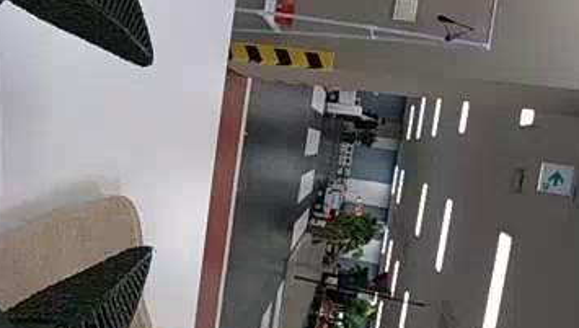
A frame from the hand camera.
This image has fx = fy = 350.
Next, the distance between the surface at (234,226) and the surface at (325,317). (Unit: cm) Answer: 867 cm
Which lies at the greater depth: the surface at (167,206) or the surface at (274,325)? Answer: The surface at (274,325)
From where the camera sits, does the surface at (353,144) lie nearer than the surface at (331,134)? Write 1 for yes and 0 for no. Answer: 0
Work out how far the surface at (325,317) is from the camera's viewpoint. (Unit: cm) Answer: 1090 cm
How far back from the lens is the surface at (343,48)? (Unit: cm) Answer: 202 cm
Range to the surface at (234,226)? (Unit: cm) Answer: 344 cm
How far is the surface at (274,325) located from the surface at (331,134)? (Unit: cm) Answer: 600 cm
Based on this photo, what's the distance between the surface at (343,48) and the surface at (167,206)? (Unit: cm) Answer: 178 cm
